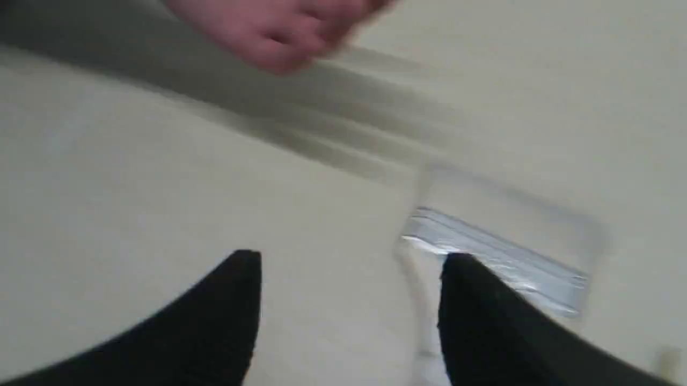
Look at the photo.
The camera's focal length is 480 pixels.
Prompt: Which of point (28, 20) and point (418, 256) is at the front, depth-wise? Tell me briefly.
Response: Closer: point (418, 256)

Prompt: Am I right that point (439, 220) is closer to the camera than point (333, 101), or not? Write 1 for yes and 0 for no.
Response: 1

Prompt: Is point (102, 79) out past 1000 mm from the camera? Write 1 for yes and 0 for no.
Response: 0

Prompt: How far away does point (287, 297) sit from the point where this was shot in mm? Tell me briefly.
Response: It's 287 mm away.

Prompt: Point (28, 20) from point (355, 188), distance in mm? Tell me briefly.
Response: Best guess: 386 mm.

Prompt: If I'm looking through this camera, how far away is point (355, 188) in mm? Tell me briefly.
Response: It's roughly 322 mm from the lens.

